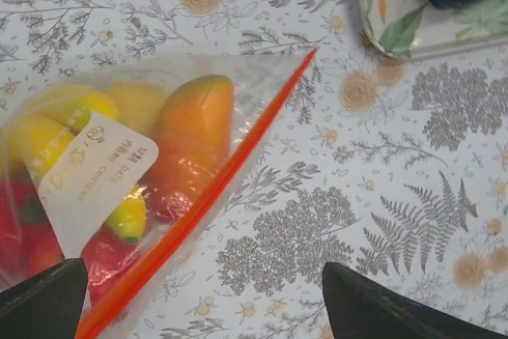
Operator: After mirroring the image left-to-right, would the red fruit at column 8, row 219 sit to the right or left of the yellow fruit at column 125, row 221?
Options: left | right
Robot: right
Operator: If the image were wrongly displayed as its mirror image, which way would one look from the red fruit at column 8, row 219 to find the yellow fruit at column 125, row 221, left or right?
Options: left | right
Robot: left
